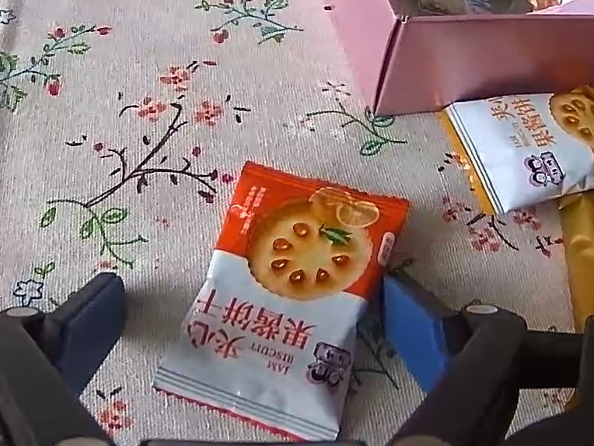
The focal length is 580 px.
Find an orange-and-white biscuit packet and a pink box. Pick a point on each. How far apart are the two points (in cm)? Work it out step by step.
Orange-and-white biscuit packet: pixel (262, 352), depth ≈ 14.4 cm
Pink box: pixel (413, 64), depth ≈ 18.1 cm
Difference in the image plane ≈ 9.4 cm
Depth difference = 18.1 − 14.4 = 3.7 cm
Total distance = √(difference in the image plane² + depth difference²) = √(9.4² + 3.7²) = 10.1 cm
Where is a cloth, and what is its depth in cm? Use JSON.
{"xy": [7, 81], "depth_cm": 20.8}
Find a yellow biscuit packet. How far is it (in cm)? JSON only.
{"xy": [529, 148], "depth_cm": 17.6}
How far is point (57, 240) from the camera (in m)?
0.17
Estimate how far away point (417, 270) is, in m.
0.17
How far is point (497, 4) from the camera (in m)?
0.24
